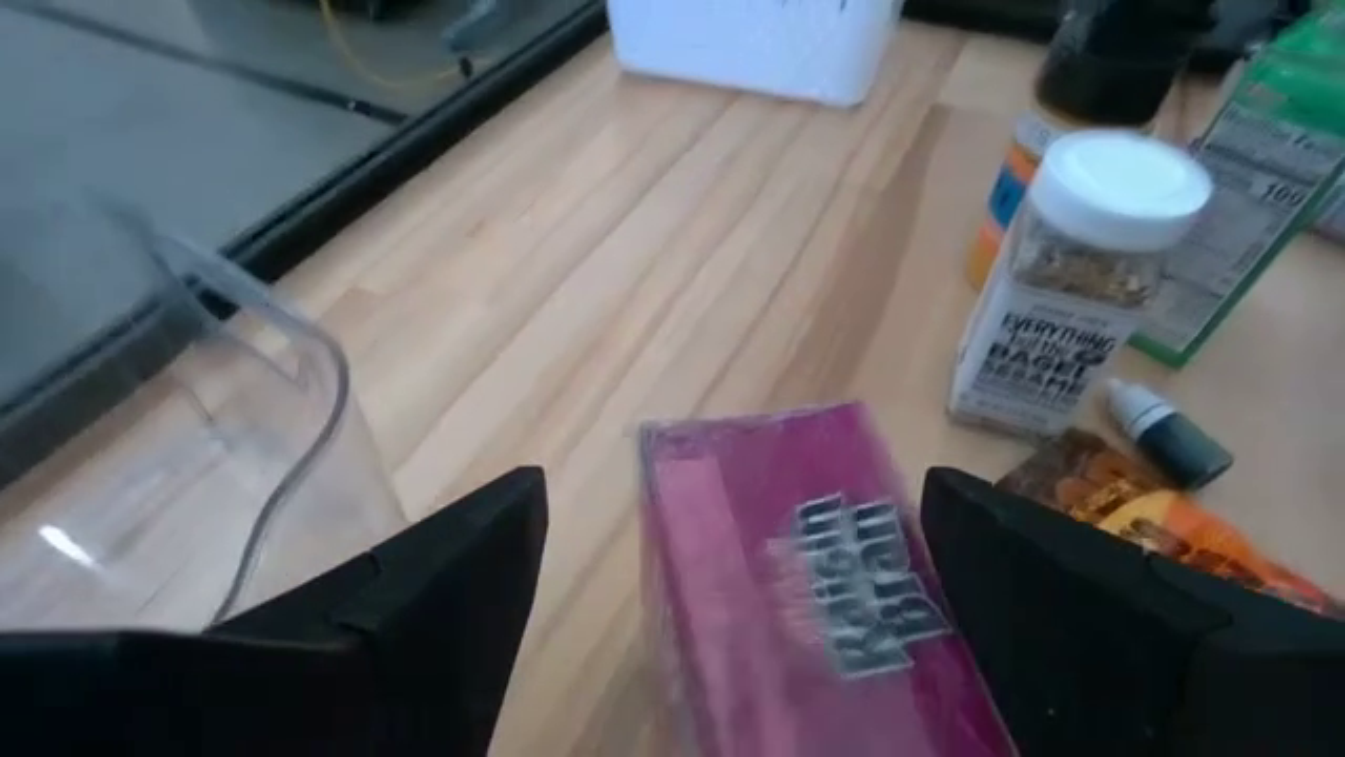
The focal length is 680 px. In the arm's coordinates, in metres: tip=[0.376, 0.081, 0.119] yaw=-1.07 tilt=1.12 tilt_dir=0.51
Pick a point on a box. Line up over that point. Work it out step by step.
Box: at (810, 568)
Going straight down, the gripper lands at: (738, 529)
Error right in the picture: about 0.012 m
Error up in the picture: about -0.008 m
Picture right, in the arm's axes = (cos(yaw), sin(yaw)) = (cos(-1.07), sin(-1.07)) = (0.480, -0.877)
Picture up, in the arm's axes = (-sin(yaw), cos(yaw)) = (0.877, 0.480)
Move = error right * picture right + error up * picture up = 0.012 * (0.480, -0.877) + (-0.008) * (0.877, 0.480) = (-0.001, -0.014) m
New position = tip + move = (0.376, 0.081) + (-0.001, -0.014) = (0.375, 0.067) m
Length of the move = sqrt((-0.001)^2 + (-0.014)^2) = 0.014 m
Lined up before moving (within 0.02 m)? 0.014 < 0.02, so yes
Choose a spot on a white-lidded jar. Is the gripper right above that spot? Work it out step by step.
White-lidded jar: at (1072, 274)
Going straight down, the gripper lands at: (738, 529)
Error right in the picture: about 0.109 m
Error up in the picture: about 0.105 m
Picture right, in the arm's axes = (cos(yaw), sin(yaw)) = (cos(-1.07), sin(-1.07)) = (0.480, -0.877)
Picture up, in the arm's axes = (-sin(yaw), cos(yaw)) = (0.877, 0.480)
Move = error right * picture right + error up * picture up = 0.109 * (0.480, -0.877) + 0.105 * (0.877, 0.480) = (0.144, -0.045) m
New position = tip + move = (0.376, 0.081) + (0.144, -0.045) = (0.520, 0.036) m
Length of the move = sqrt(0.144^2 + (-0.045)^2) = 0.151 m
Lined up (within 0.02 m)? 0.151 >= 0.02, so no
